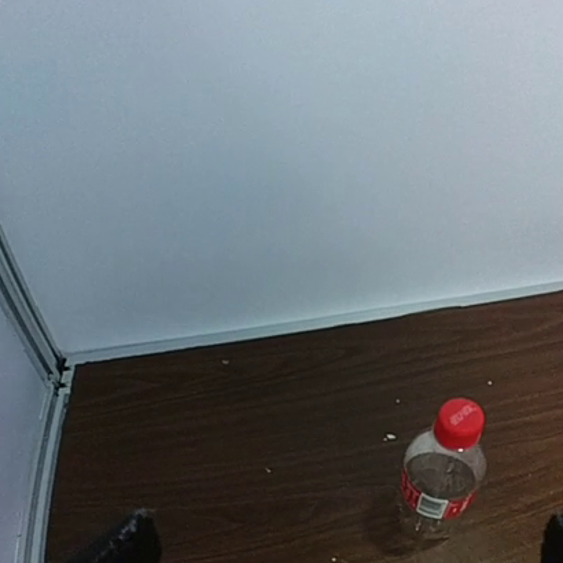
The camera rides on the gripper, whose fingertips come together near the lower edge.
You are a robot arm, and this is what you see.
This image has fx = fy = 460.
Question: Which side would I find the red cap at pixel <460, 423> on relative to my fingers, left or right?
Answer: Right

Question: Give the depth of the bottle at pixel <445, 460> relative to the camera.
Answer: 11.6 in

Question: Along the gripper's axis, how far is the red cap at pixel <460, 423> ahead of the jaws?
Answer: 6.3 in

